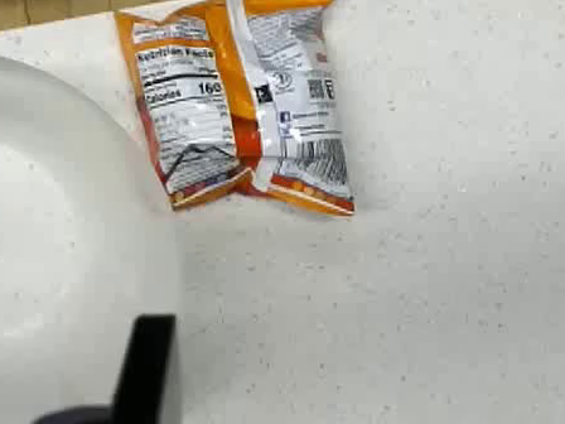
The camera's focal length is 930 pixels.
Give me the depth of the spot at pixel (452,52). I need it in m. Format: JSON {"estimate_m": 0.519}
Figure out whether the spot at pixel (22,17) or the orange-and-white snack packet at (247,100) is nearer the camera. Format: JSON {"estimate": "orange-and-white snack packet at (247,100)"}
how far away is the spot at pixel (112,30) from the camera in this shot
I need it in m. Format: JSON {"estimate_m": 0.475}
